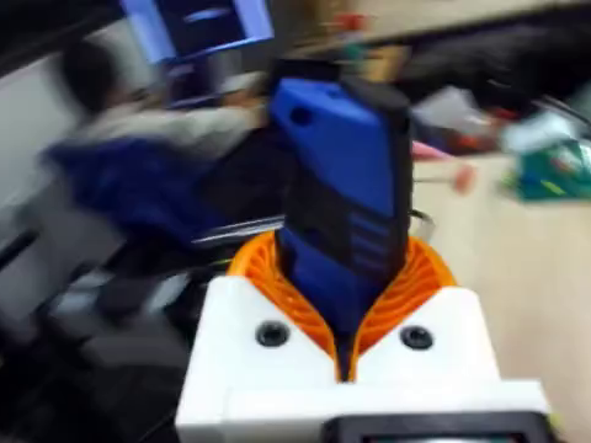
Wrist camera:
Input: If you measured from the camera, would the surface at 160,33 or the screwdriver at 342,185 be closer?
Output: The screwdriver at 342,185
Input: The surface at 266,163: more than 6 ft from the lens or not?
Output: No
Input: Relative to the camera, is the surface at 432,67 nearer than the surface at 179,166?
Output: No
Input: Which is farther away in this picture, the surface at 132,148 or the surface at 264,260?
Output: The surface at 132,148
Input: please estimate depth for the surface at 102,147
Output: Approximately 4.9 ft
Input: What's the spatial distance between the screwdriver at 342,185 and the surface at 266,163?
Output: Approximately 3.5 ft
